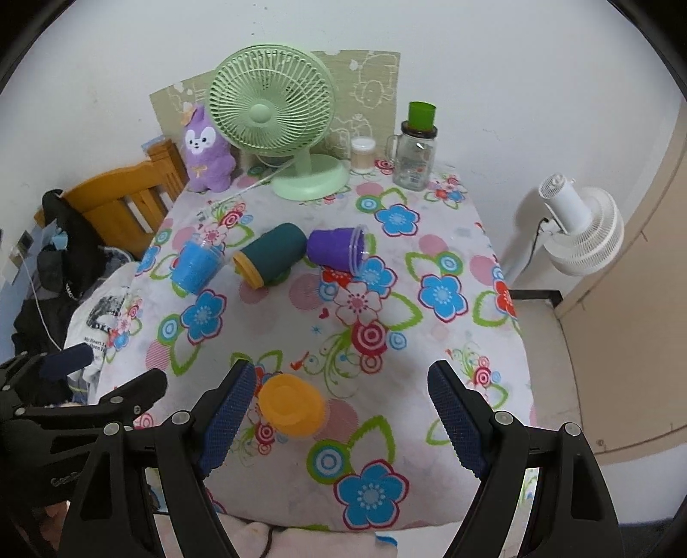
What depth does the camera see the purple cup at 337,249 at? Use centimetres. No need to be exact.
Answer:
37 cm
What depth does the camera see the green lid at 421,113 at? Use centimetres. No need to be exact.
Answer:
39 cm
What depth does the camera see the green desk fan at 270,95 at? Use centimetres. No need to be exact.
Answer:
30 cm
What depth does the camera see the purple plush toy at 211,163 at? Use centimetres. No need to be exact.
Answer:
51 cm
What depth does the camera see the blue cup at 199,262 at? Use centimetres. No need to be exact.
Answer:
38 cm
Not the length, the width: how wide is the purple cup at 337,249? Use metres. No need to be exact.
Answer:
0.06 m
